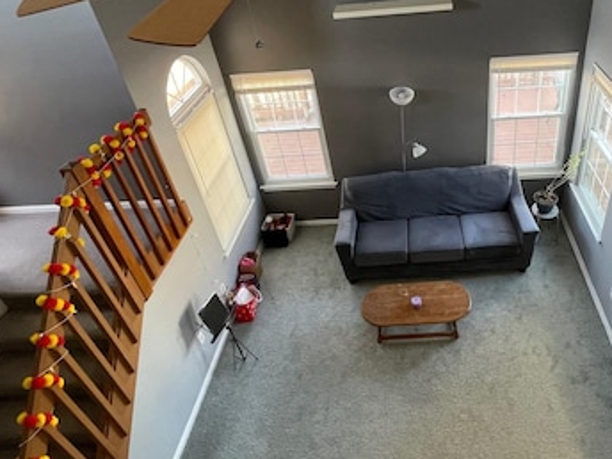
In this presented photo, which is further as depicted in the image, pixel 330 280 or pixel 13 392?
pixel 330 280

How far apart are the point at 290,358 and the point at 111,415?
173 cm

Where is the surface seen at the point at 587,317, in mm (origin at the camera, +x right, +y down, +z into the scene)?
(2733, 859, 3909)

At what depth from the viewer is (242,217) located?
5.24 m

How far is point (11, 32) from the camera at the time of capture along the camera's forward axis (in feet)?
10.6

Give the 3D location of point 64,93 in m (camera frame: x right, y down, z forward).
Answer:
(-1.59, -0.98, 3.45)

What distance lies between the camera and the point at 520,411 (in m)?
3.49

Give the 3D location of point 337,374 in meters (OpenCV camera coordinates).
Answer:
(0.35, 1.27, 4.19)

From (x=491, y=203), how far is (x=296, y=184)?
2.38 m

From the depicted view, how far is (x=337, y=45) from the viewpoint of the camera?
14.4 ft

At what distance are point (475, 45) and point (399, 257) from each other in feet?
7.62

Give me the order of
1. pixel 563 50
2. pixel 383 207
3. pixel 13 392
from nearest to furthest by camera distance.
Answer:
pixel 13 392, pixel 563 50, pixel 383 207

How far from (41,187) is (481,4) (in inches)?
163

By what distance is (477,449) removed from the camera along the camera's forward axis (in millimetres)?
3398

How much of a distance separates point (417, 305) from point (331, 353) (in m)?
0.92

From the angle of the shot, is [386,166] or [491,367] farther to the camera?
[386,166]

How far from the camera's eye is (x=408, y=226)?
15.9ft

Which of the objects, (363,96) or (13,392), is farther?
(363,96)

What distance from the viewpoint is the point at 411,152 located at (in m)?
4.96

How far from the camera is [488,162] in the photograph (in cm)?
489

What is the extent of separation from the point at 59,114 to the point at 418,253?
10.6 feet

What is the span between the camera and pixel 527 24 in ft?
12.5

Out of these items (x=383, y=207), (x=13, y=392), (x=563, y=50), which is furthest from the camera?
(x=383, y=207)
